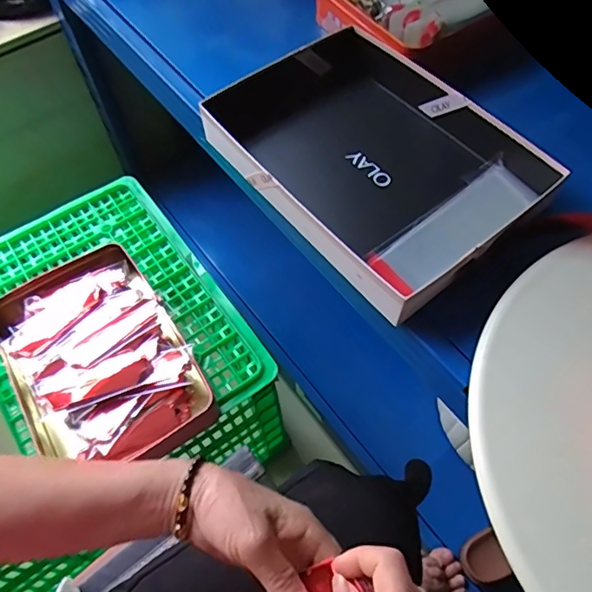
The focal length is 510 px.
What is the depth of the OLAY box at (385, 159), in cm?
53.3
